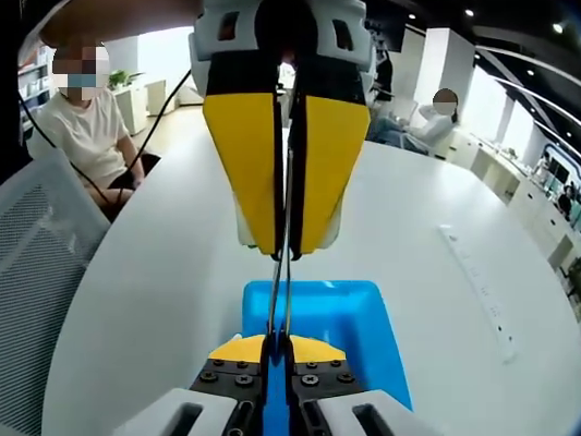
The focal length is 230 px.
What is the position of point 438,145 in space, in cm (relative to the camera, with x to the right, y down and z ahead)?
(133.8, -67.2, 169.9)

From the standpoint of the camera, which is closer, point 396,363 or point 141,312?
point 396,363

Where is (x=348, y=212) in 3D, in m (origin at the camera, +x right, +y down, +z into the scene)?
(0.097, -0.011, 0.380)

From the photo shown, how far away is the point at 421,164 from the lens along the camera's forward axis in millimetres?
685

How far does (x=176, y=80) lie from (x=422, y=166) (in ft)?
14.125

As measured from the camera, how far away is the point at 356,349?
19.0 cm

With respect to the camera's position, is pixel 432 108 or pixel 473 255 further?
pixel 432 108

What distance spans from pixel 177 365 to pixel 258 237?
7.15 inches

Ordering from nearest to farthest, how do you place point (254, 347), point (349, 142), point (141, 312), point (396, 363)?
point (349, 142) < point (254, 347) < point (396, 363) < point (141, 312)

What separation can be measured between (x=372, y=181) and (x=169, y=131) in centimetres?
292.9

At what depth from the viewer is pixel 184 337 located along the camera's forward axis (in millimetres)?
179

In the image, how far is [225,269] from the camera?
0.252 metres

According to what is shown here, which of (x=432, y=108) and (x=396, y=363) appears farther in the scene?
(x=432, y=108)

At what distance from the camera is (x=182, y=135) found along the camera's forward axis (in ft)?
8.071

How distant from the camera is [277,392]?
5.99 inches

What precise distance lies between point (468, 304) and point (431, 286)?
76 mm

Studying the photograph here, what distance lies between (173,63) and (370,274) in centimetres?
455.0

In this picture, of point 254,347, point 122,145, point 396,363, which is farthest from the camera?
point 122,145

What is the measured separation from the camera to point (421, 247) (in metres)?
0.334

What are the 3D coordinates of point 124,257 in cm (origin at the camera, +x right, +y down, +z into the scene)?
(-21.0, 4.8, 23.5)

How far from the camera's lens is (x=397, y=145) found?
1764 mm

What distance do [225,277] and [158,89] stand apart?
157.04 inches

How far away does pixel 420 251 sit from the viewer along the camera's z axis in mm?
327
